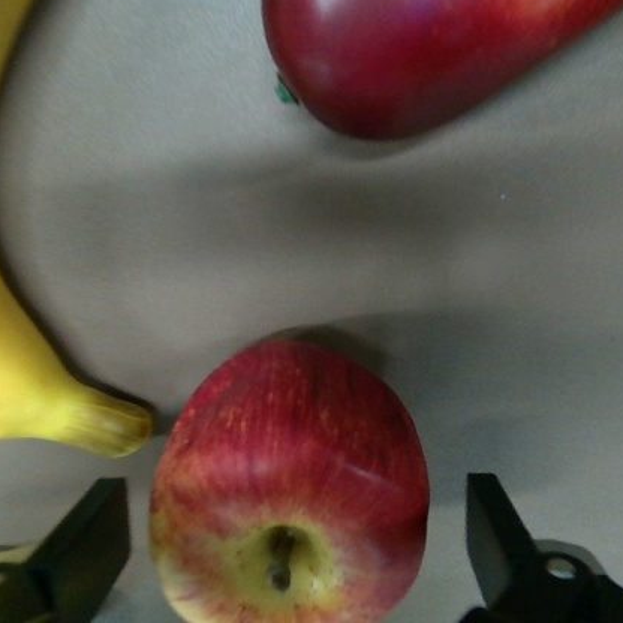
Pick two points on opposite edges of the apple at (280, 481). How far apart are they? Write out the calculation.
Actual size ≈ 6.5 cm
Edge pixels: (153, 481), (427, 481)
Apparent size = 427 - 153 = 274 px
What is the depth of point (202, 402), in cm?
14.9
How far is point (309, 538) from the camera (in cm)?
13.2
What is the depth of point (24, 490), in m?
0.20
